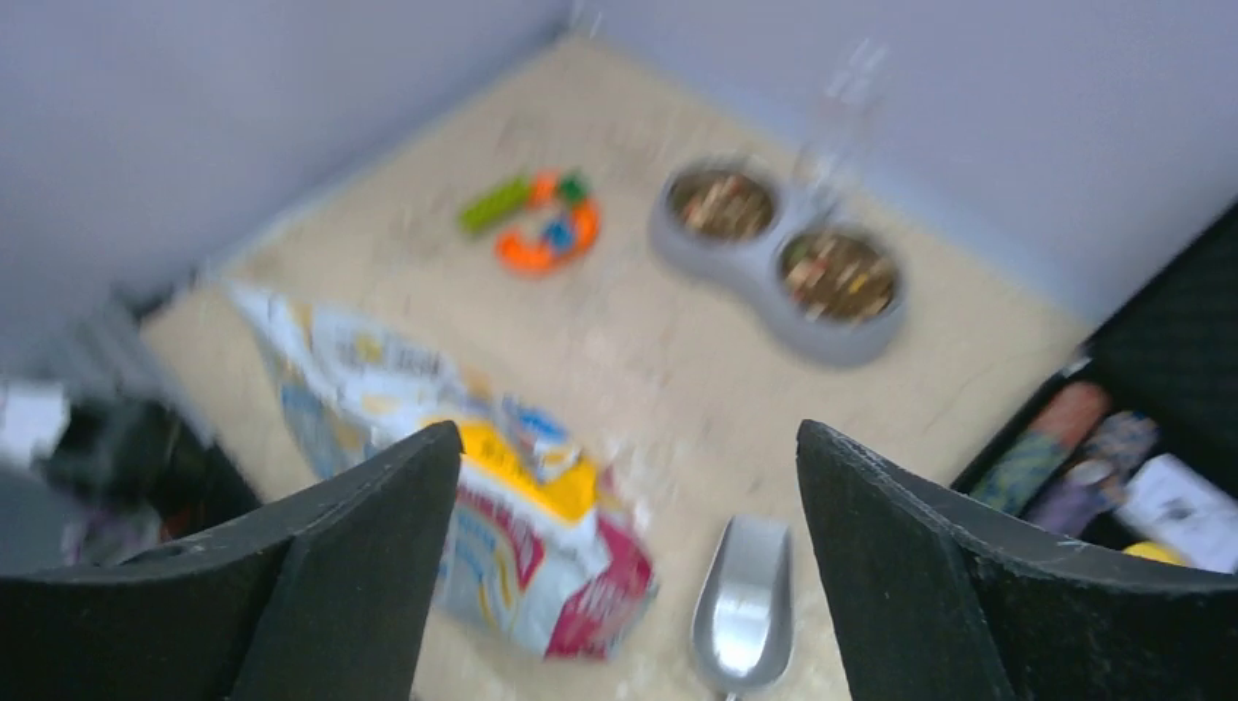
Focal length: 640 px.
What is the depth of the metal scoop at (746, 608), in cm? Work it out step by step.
Real span ≈ 7.9 cm
Edge pixels: (697, 608), (791, 608)
Span in the image = 791 - 697 = 94 px
Distance from the camera = focal length * real span / span in the image = 640 * 7.9 / 94 = 53.8 cm
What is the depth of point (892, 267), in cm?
64.5
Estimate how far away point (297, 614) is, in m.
0.078
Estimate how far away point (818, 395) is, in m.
0.636
